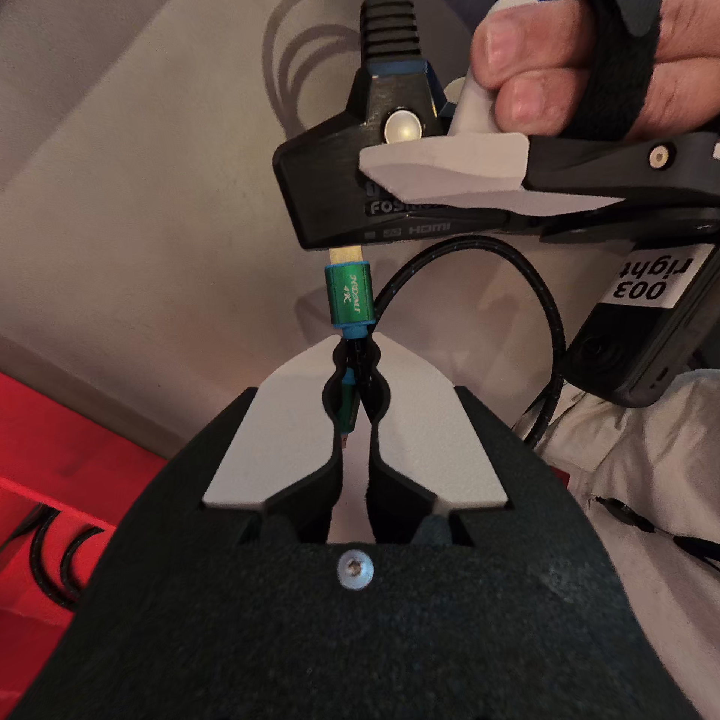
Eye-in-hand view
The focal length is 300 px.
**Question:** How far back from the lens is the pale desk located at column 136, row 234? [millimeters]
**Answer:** ~238 millimeters.

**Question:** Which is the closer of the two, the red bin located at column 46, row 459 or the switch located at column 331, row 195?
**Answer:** The switch.

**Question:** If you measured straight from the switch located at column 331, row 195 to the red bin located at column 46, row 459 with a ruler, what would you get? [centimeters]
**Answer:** ~23.8 centimeters.

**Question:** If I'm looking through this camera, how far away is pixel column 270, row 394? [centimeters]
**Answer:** ~9.2 centimeters.

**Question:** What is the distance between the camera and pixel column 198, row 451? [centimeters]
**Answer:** ~7.3 centimeters.

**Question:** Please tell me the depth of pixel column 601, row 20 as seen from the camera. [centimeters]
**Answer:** ~8.3 centimeters.

